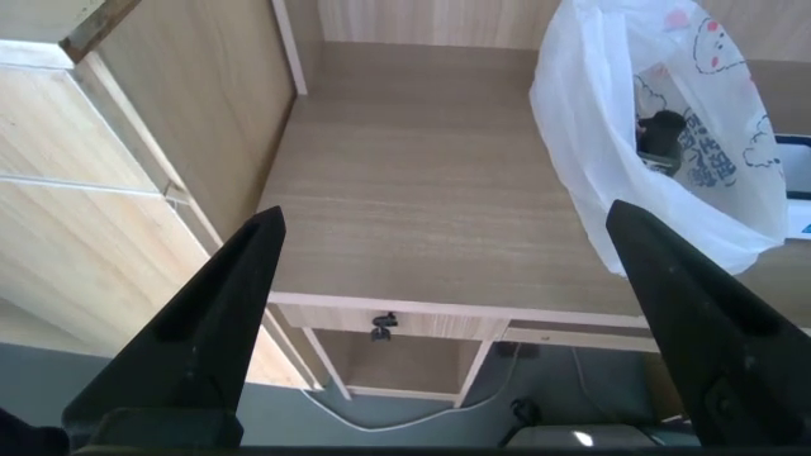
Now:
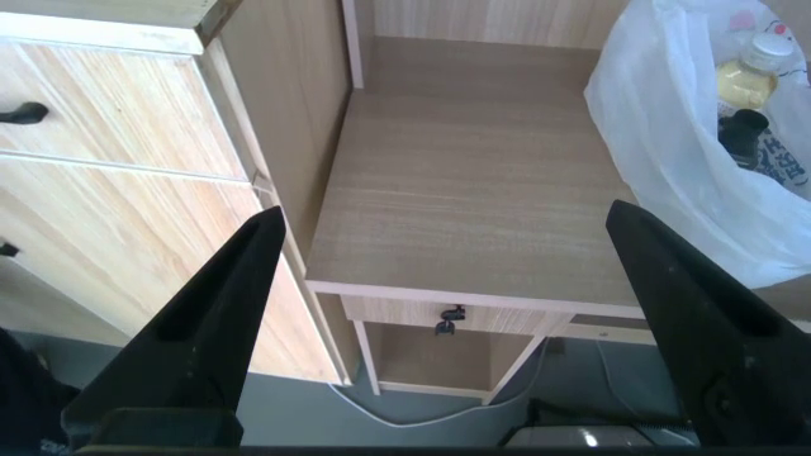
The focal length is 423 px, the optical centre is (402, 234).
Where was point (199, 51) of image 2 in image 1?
[70, 65]
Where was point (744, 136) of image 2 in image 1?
[665, 137]
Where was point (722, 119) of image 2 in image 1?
[644, 120]
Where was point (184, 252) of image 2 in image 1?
[119, 262]
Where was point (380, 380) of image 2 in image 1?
[348, 385]
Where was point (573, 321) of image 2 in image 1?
[511, 325]
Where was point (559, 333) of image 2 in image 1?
[503, 338]
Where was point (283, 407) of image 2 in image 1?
[254, 413]
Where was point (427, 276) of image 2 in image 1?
[354, 284]
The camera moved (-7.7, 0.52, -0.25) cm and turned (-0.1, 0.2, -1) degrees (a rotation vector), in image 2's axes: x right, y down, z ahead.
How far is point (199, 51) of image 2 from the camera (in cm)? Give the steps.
Match in image 1: (70, 65)
Lens distortion: small
With the camera's turn undone = (70, 65) rotated by (0.1, -0.2, 1) degrees = (70, 58)
Disparity in x = 70 - 199 = -129 px
Pixels from centre = 70 - 402 = -332 px
Depth = (focal length · move right - pixels from centre · move ahead) / disparity = (423 · (-7.7) - (-332) · (-0.25)) / (-129) = (-3257.1 - 83) / (-129) = -3340.1 / (-129) = 25.9 cm
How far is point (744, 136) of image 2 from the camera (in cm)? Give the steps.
Match in image 1: (665, 137)
Lens distortion: small
With the camera's turn undone = (665, 137) rotated by (0.1, -0.2, 1) degrees = (665, 141)
Disparity in x = 665 - 744 = -79 px
Pixels from centre = 665 - 402 = 263 px
Depth = (focal length · move right - pixels from centre · move ahead) / disparity = (423 · (-7.7) - 263 · (-0.25)) / (-79) = (-3257.1 - (-65.75)) / (-79) = -3191.35 / (-79) = 40.4 cm
